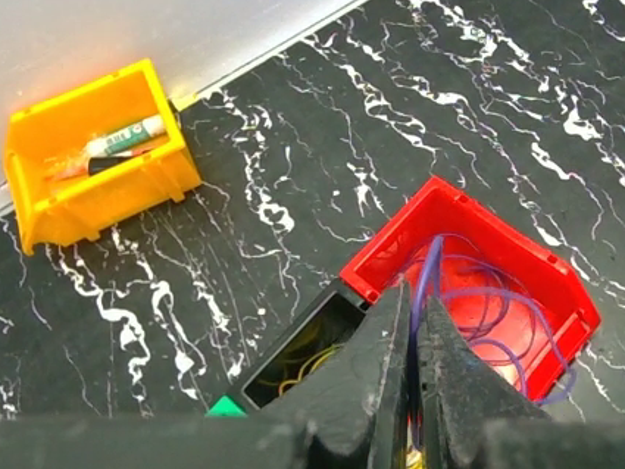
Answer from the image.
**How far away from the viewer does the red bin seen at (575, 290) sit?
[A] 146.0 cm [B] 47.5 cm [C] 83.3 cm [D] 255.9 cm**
[B] 47.5 cm

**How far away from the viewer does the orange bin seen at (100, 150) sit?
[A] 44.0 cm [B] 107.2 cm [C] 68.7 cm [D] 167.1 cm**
[C] 68.7 cm

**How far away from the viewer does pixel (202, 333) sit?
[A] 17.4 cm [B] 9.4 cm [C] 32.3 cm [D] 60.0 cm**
[D] 60.0 cm

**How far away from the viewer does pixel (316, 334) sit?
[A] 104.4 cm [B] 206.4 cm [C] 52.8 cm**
[C] 52.8 cm

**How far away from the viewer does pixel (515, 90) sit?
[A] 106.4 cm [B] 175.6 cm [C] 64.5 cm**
[C] 64.5 cm

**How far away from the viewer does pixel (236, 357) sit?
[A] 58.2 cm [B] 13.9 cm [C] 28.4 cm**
[A] 58.2 cm

